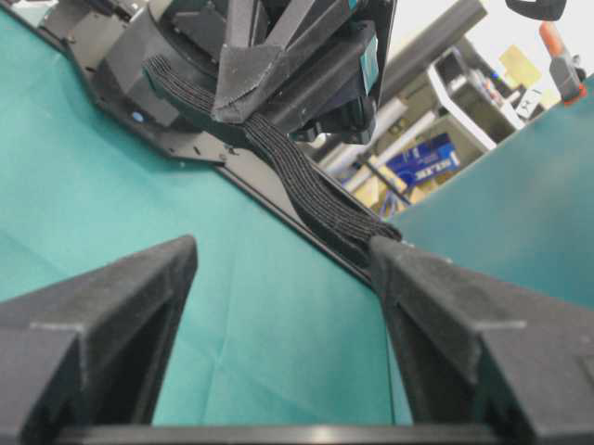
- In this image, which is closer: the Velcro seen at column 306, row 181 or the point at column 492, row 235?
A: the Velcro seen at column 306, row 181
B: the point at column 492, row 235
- A
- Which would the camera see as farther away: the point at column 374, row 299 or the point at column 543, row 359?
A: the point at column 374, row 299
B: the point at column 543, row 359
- A
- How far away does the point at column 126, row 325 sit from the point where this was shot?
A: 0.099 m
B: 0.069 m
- A
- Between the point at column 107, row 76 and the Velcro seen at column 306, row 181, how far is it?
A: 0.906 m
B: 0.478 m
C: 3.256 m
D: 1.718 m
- B
